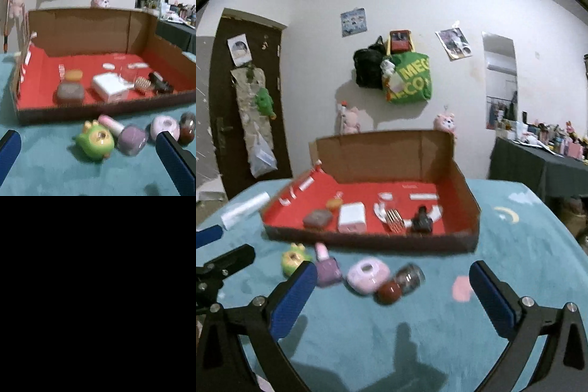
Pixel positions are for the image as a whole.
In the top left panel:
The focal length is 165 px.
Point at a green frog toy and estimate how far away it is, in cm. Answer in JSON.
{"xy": [95, 144], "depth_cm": 17.8}
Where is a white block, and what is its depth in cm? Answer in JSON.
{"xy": [110, 87], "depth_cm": 28.0}
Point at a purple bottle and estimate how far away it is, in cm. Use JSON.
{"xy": [130, 139], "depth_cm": 19.9}
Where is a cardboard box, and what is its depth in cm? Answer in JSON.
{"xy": [193, 92], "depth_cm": 26.1}
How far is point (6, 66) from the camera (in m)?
0.399
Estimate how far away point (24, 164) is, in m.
0.173
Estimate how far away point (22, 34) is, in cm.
129.3
